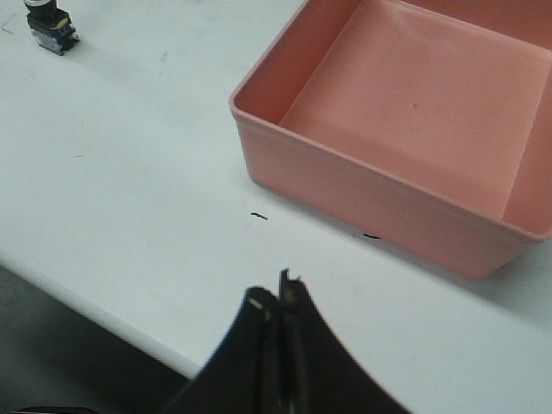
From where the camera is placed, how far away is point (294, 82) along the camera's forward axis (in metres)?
0.468

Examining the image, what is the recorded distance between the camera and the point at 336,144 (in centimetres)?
46.3

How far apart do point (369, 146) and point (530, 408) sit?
243 millimetres

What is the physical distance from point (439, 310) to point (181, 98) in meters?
0.312

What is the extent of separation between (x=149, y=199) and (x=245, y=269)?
10.9 cm

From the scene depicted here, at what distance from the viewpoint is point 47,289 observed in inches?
15.58

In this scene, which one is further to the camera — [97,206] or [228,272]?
[97,206]

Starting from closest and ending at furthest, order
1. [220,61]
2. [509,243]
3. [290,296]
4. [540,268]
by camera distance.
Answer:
[290,296]
[509,243]
[540,268]
[220,61]

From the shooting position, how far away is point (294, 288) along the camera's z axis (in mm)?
109

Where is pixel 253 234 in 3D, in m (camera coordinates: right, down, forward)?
(-0.019, 0.023, 0.420)

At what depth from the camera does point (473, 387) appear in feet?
1.190

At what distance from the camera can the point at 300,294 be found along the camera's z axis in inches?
4.26

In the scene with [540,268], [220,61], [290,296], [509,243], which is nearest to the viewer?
[290,296]

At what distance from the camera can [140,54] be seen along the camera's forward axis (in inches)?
20.56

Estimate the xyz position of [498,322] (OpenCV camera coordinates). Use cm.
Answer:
(17.1, 8.9, 38.6)

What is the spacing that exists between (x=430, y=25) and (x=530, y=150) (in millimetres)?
192

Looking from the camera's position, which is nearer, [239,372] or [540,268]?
[239,372]

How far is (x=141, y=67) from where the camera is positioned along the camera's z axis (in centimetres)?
51.3

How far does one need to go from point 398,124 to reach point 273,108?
0.410 ft

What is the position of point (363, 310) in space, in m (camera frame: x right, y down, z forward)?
(0.068, 0.081, 0.388)

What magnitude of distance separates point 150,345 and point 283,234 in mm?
137

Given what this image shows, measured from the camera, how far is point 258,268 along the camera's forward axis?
404 mm

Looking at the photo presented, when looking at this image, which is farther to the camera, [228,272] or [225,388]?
[228,272]
